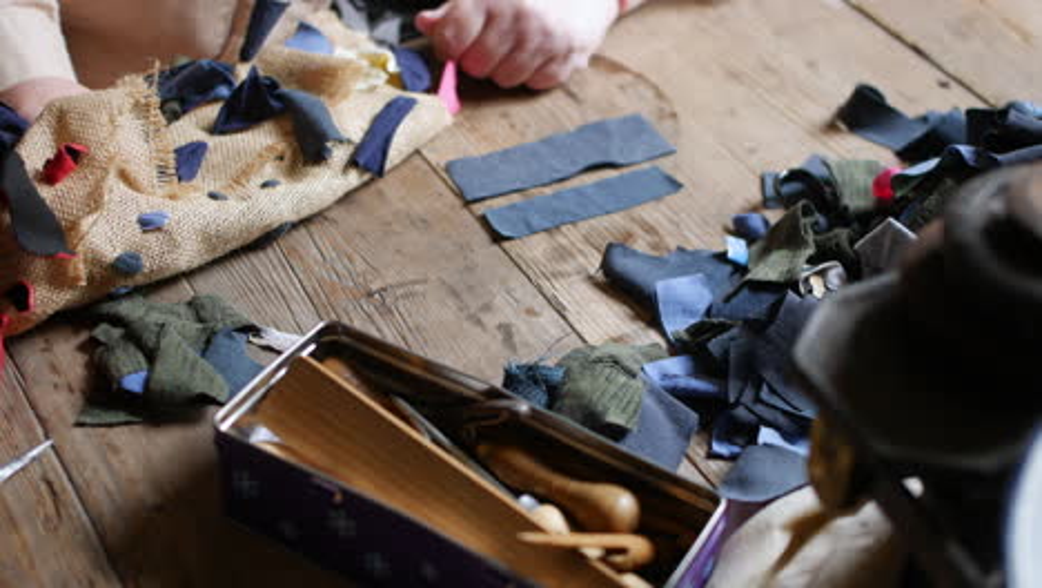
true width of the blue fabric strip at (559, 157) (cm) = 3.6
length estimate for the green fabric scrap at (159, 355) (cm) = 12.7
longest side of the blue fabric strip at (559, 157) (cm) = 16.5
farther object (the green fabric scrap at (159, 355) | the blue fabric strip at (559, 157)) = blue fabric strip
